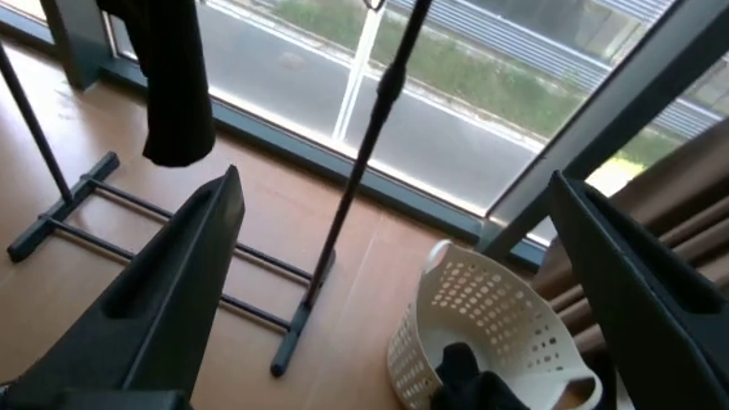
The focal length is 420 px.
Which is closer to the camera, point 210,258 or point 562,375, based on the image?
point 210,258

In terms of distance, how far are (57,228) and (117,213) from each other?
14.3cm

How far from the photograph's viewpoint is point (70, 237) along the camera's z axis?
1.075 metres

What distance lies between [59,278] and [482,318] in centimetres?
108.0

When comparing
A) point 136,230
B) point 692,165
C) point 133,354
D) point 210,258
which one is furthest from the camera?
point 136,230

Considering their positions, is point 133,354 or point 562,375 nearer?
point 133,354

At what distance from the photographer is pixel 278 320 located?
106.4 cm

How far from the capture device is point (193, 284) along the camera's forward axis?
0.106 meters

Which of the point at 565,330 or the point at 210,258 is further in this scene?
the point at 565,330

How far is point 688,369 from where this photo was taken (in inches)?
3.28

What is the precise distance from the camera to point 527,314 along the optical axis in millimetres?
1006

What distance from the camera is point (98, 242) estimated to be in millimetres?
1072

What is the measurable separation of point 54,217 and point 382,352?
3.101 ft

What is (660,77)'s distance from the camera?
77.6cm

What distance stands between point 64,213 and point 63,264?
149mm

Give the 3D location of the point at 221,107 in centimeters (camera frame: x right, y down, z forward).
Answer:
(-49.4, -33.8, 143.3)

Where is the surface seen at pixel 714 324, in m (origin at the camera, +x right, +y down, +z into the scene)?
(0.075, 0.026, 0.087)

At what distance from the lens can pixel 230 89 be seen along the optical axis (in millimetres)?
1518

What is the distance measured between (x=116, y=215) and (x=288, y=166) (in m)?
0.518

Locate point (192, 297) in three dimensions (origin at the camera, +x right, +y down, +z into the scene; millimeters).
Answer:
(-44, 24, 105)

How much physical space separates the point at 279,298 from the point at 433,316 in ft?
1.380

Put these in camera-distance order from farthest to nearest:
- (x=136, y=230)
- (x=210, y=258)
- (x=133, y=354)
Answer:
(x=136, y=230)
(x=210, y=258)
(x=133, y=354)

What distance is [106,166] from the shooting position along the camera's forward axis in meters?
1.174
